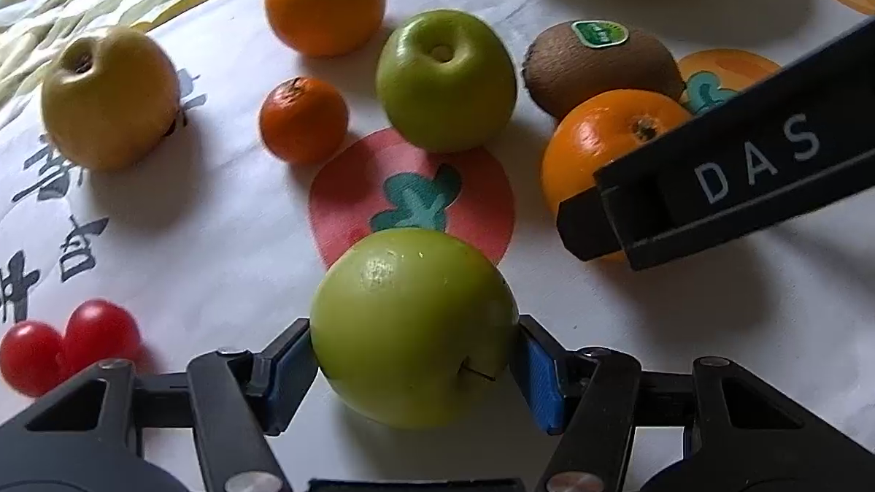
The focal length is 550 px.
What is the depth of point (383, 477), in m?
0.147
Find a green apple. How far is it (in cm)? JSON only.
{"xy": [414, 328], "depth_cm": 11.7}
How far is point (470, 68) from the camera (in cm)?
18.2
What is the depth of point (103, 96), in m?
0.209
